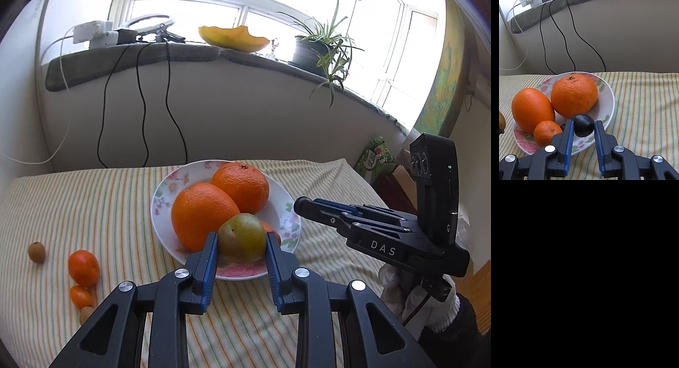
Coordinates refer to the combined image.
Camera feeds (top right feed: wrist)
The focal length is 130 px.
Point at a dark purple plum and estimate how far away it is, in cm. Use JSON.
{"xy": [583, 128], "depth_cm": 11.8}
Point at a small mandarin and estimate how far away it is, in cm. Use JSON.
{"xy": [547, 133], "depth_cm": 14.3}
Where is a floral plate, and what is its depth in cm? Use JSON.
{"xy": [609, 93], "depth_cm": 19.5}
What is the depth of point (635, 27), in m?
0.325
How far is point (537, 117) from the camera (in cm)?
16.8
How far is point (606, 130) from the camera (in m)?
0.183
